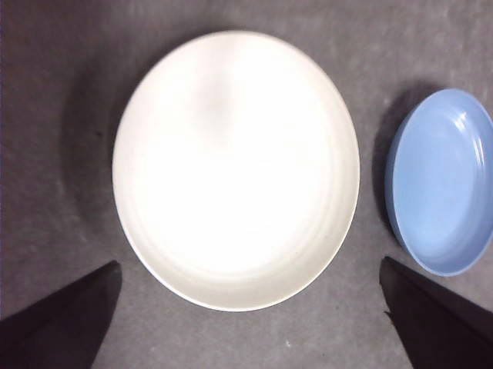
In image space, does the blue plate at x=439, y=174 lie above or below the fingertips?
In the frame, the blue plate at x=439, y=174 is above the fingertips.
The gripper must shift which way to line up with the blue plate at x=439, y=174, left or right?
Right, I think.
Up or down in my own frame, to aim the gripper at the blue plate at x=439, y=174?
The gripper should go down.
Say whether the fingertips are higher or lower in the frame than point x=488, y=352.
The fingertips are higher in the frame.
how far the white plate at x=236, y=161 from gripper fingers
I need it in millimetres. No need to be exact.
Approximately 164 mm.
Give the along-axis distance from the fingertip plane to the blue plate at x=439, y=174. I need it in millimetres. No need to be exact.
Estimated 265 mm.
